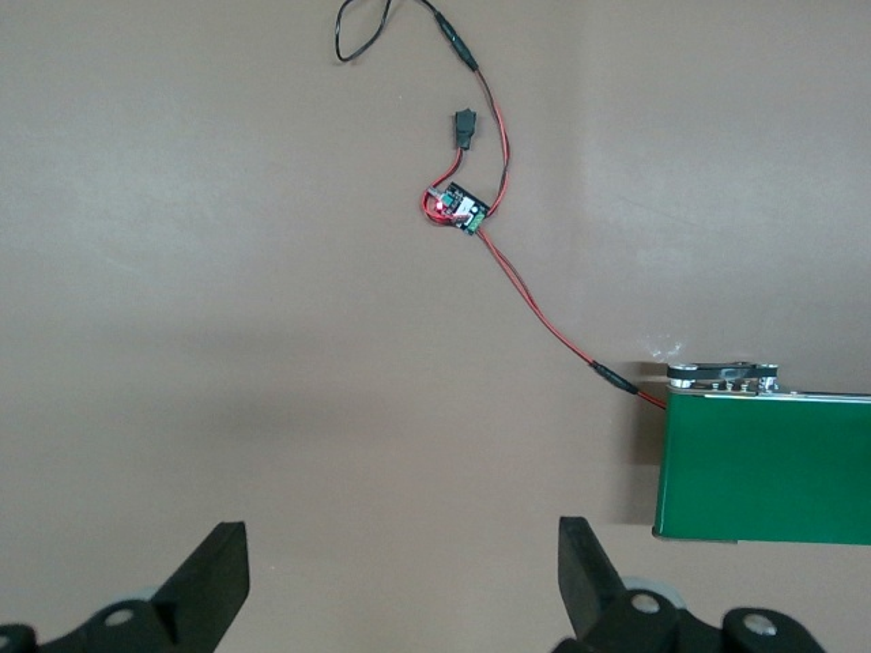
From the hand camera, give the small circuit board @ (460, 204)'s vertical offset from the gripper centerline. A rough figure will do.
160 mm up.

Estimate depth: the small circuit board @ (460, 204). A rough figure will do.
545 mm.

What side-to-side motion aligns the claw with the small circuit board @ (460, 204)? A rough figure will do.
31 mm to the right.

